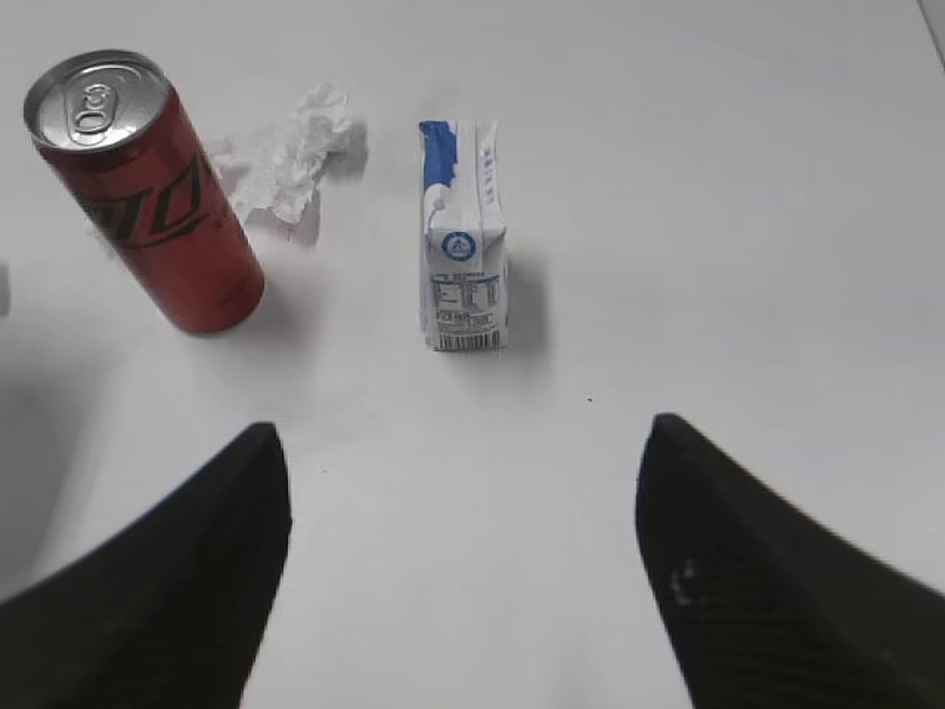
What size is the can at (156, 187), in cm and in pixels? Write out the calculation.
True span ≈ 14.4 cm
Edges: (63, 62), (250, 312)
Apparent span = √((250 - 63)² + (312 - 62)²) = 312 px
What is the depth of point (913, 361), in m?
0.375
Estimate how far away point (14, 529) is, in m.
0.333
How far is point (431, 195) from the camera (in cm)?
29.8
